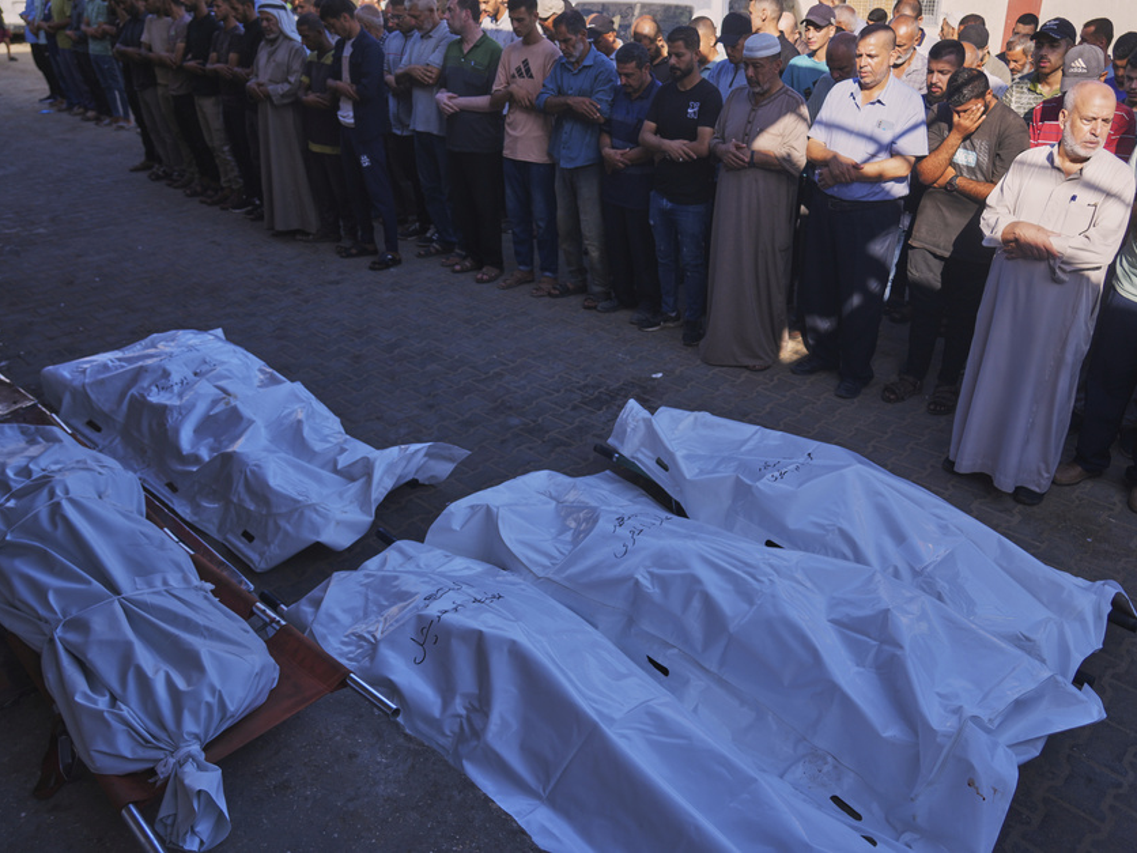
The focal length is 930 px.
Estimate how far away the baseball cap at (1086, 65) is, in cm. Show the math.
Edge pixels: (1102, 50), (1063, 94)
Physical size ~ 25.5 cm
Size in the image = sqrt((1102 - 1063)**2 + (94 - 50)**2) = 59 px
Depth = focal length * physical size / size in the image = 930 * 25.5 / 59 = 401.9 cm
